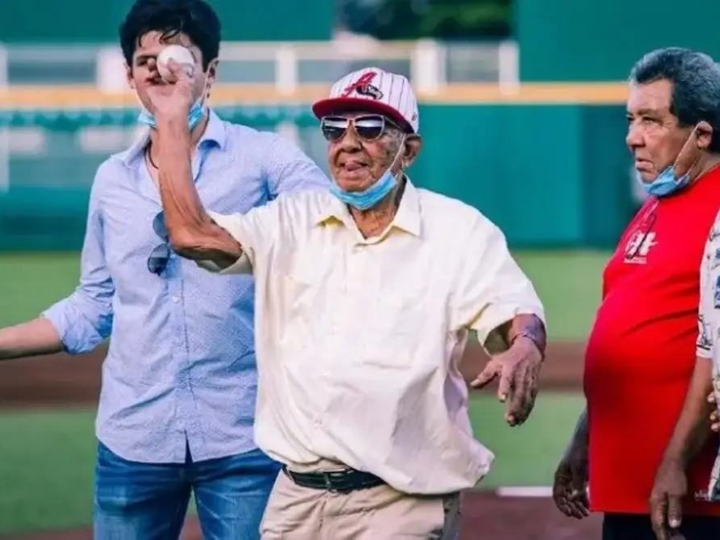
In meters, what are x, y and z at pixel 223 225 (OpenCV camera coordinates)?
(-0.34, -0.11, 6.73)

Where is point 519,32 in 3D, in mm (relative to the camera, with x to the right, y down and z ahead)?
(2234, -3325, 37450)

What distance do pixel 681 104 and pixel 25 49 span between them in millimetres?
30915

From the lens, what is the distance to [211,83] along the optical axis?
7.84 m

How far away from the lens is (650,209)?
7679mm

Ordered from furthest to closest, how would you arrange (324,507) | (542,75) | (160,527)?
(542,75)
(160,527)
(324,507)

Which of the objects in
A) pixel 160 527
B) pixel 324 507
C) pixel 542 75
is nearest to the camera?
pixel 324 507

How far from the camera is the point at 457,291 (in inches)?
257

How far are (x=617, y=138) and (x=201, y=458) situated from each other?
2972 cm

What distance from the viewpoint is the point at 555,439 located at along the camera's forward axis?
17366 mm

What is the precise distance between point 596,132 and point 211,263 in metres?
30.3

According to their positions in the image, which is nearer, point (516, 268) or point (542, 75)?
point (516, 268)

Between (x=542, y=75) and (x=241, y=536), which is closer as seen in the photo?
(x=241, y=536)

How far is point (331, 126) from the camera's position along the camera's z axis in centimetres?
678

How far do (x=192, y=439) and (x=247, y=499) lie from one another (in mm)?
229

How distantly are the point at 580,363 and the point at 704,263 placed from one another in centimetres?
1485

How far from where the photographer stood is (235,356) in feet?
25.1

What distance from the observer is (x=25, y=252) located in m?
37.7

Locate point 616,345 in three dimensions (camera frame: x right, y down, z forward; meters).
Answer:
(0.72, 0.21, 7.45)

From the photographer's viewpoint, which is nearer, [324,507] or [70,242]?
[324,507]

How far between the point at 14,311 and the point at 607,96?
10.9 metres

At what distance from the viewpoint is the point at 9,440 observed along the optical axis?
696 inches

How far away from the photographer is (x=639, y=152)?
24.7 ft
